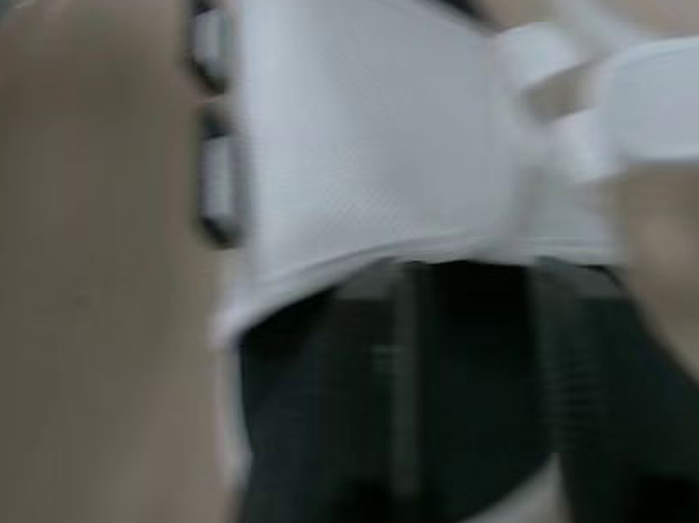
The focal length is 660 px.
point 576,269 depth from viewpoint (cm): 8.5
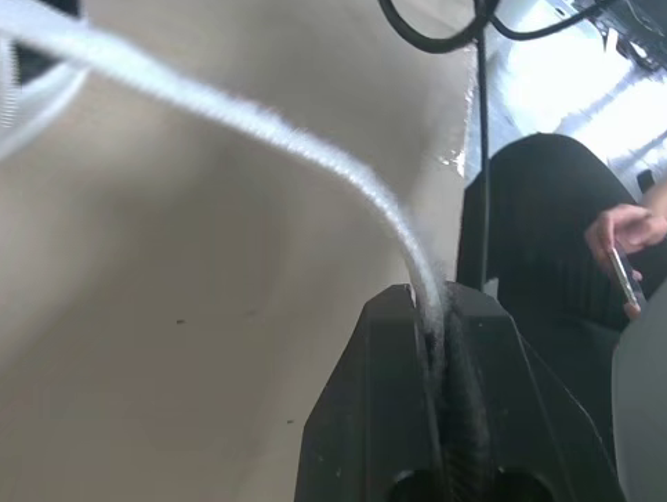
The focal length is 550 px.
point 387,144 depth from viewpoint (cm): 23.5
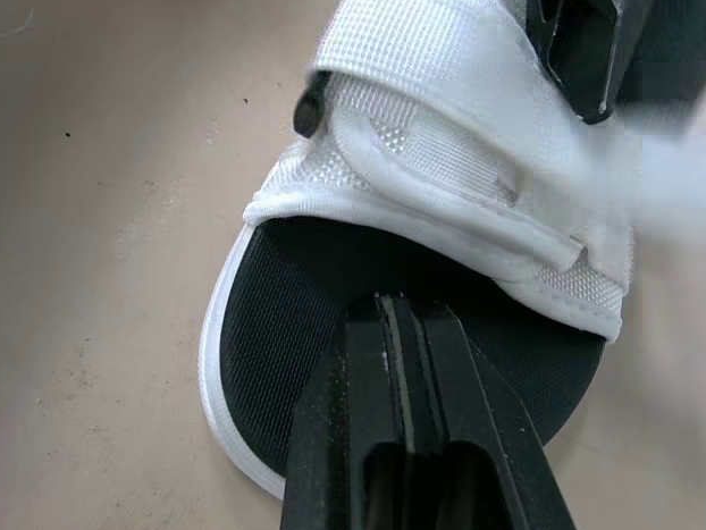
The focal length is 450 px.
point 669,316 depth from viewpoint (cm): 16.9
